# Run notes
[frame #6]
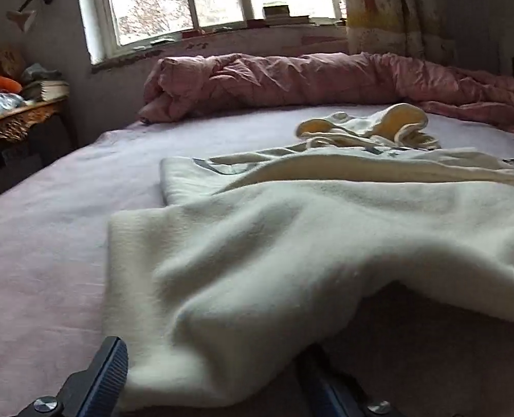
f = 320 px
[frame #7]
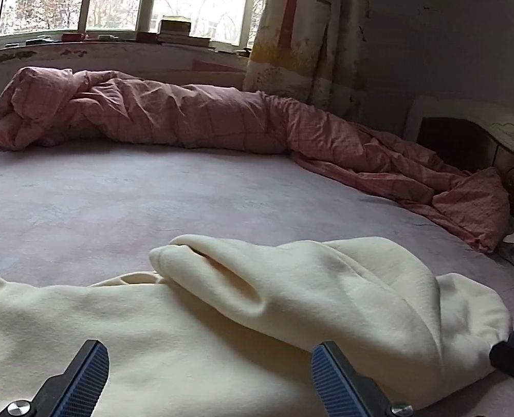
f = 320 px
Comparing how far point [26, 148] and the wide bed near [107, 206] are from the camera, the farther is point [26, 148].
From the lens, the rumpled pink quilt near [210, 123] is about 37.2 in away.
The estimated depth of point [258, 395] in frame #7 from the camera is 5.9 in.
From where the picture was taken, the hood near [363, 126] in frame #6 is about 22.9 in away.
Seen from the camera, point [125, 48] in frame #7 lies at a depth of 41.2 in.
